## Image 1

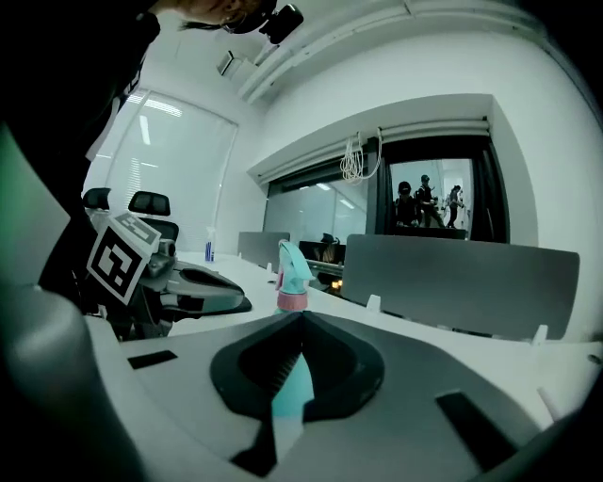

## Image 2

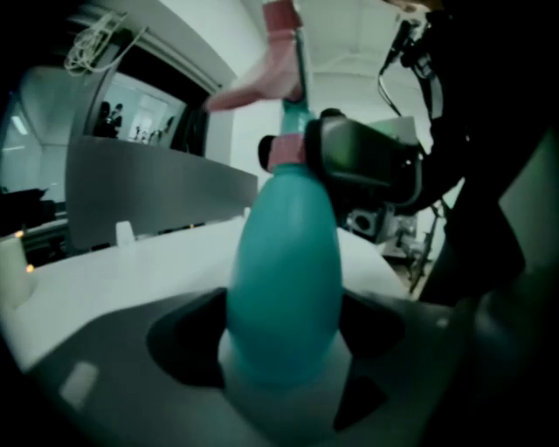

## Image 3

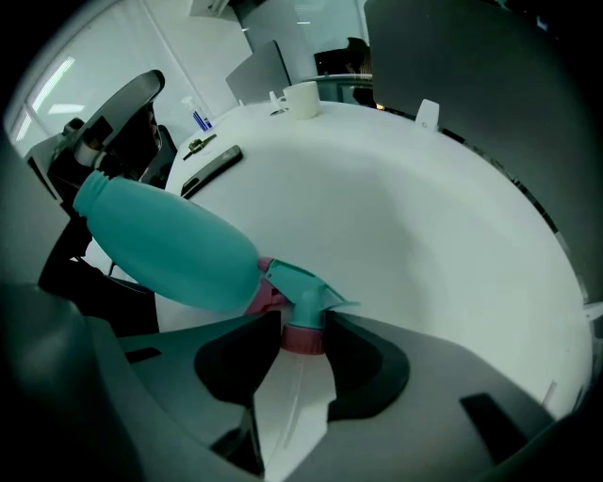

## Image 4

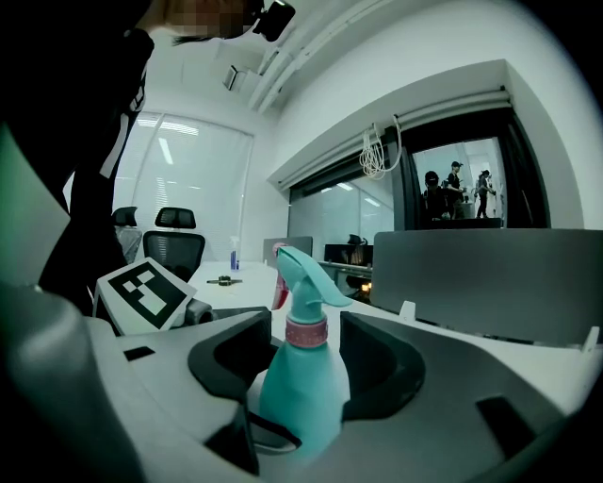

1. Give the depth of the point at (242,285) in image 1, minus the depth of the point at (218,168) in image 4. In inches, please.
-30.9 inches
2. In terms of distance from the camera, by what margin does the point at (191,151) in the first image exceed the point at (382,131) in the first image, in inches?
15.7 inches
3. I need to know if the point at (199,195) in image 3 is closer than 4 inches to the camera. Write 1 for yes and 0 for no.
0
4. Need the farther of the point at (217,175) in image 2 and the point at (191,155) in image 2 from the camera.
the point at (217,175) in image 2
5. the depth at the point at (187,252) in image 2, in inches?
9.3 inches
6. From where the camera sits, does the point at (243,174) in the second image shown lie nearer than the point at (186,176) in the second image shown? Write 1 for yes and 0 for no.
0
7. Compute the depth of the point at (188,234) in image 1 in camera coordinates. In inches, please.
47.5 inches
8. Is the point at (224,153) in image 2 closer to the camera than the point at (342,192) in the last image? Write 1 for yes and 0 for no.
1
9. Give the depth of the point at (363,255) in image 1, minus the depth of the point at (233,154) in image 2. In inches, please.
-13.1 inches
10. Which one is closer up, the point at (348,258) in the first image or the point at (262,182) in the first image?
the point at (348,258) in the first image
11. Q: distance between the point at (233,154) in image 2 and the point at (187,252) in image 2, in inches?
30.4 inches
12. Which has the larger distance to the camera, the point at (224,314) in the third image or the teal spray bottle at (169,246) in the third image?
the point at (224,314) in the third image
